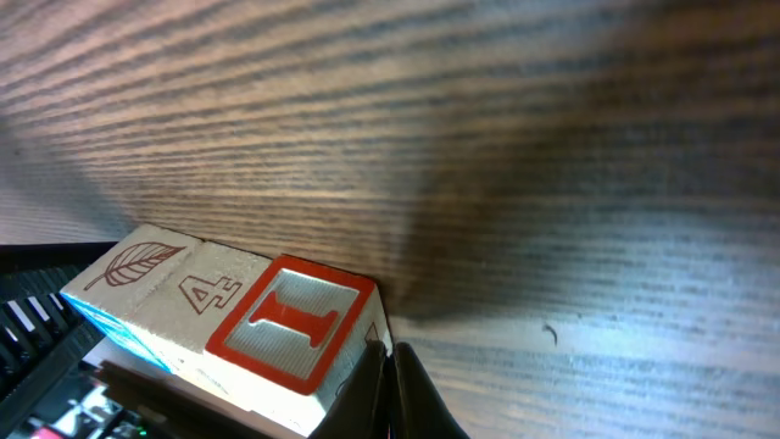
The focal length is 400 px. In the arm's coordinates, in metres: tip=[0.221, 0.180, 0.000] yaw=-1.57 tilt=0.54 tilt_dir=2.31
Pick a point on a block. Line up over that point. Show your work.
Block: at (285, 345)
Spot straight below the gripper: (403, 325)
Offset right in the picture ≈ -0.018 m
Offset up in the picture ≈ 0.013 m (as if seen from straight overhead; perspective puts the point's pixel below the landing spot)
Picture right, in the arm's axes = (cos(yaw), sin(yaw)) = (cos(-1.57), sin(-1.57)) = (0.001, -1.000)
Picture up, in the arm's axes = (-sin(yaw), cos(yaw)) = (1.000, 0.001)
Move = offset right × picture right + offset up × picture up = -0.018 × (0.001, -1.000) + 0.013 × (1.000, 0.001) = (0.013, 0.018) m
Target = tip + move = (0.221, 0.180) + (0.013, 0.018) = (0.234, 0.198) m
Length of the move = √(0.013² + 0.018²) = 0.022 m
Lined up already (within 0.02 m)? 0.022 ≥ 0.02, so no
